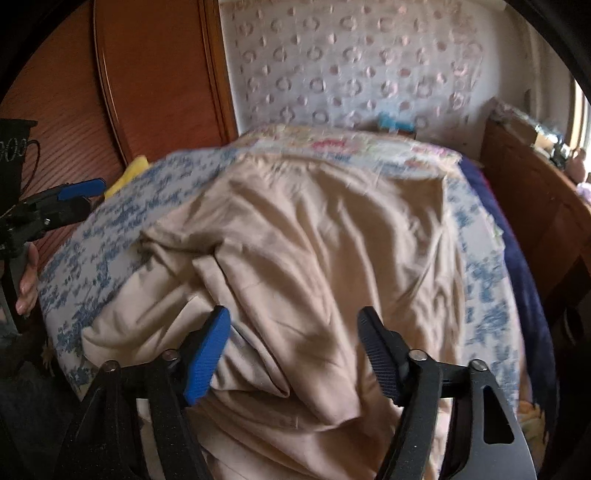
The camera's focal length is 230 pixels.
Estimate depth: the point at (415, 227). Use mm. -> 229
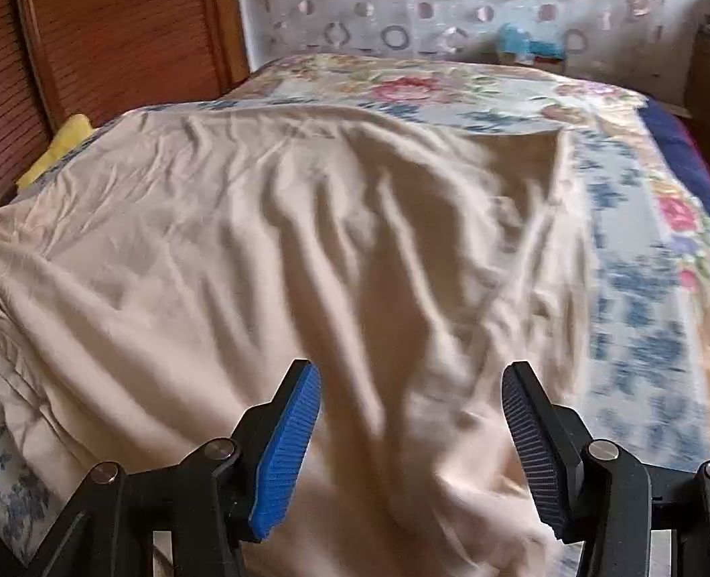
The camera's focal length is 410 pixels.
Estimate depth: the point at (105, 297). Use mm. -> 269
